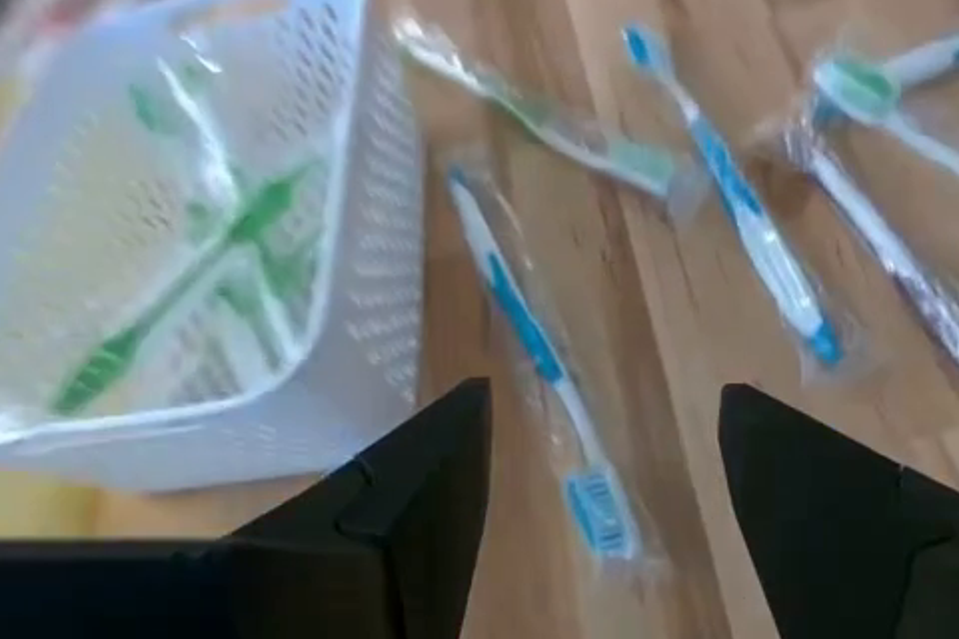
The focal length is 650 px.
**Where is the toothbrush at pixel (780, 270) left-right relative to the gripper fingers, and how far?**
7.1 cm right.

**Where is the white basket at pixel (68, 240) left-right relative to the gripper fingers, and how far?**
21.0 cm left.

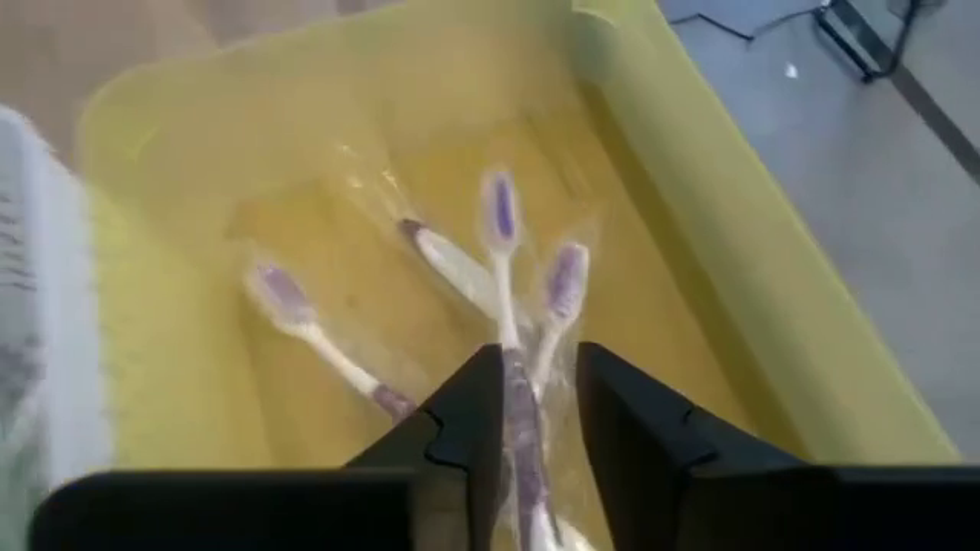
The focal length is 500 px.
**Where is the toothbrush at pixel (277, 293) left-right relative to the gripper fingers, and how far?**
9.4 cm left.

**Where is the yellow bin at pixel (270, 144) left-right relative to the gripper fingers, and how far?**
10.7 cm left.

